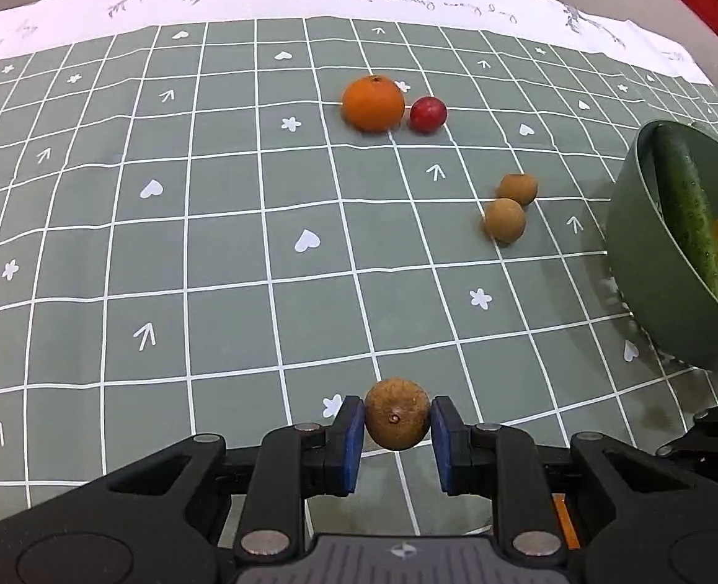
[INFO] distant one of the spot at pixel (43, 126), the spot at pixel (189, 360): the spot at pixel (43, 126)
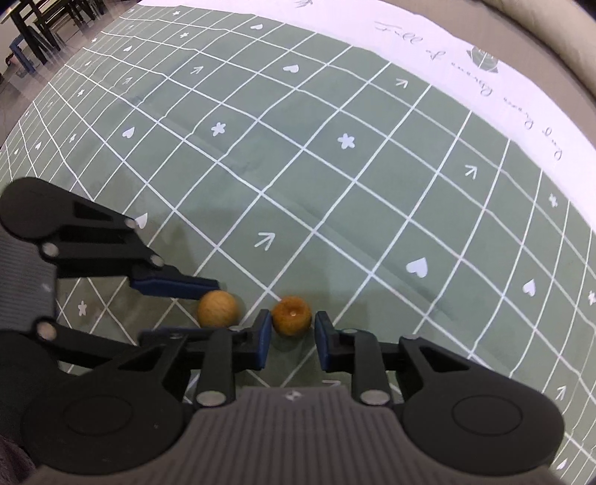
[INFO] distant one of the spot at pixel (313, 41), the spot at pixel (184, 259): the spot at pixel (313, 41)
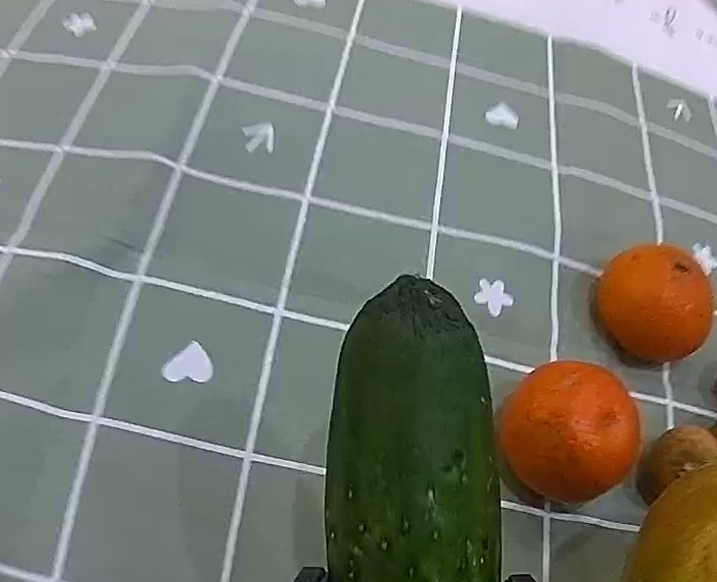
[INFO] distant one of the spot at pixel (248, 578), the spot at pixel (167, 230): the spot at pixel (167, 230)
